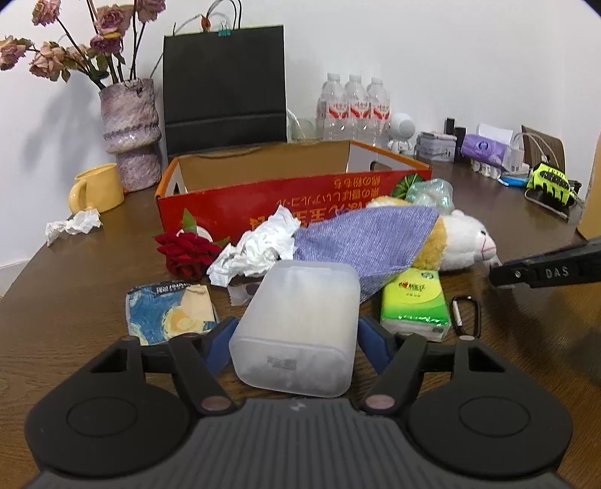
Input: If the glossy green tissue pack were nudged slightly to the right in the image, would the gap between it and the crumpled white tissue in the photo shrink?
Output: no
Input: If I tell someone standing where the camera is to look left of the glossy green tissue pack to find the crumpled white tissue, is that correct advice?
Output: yes
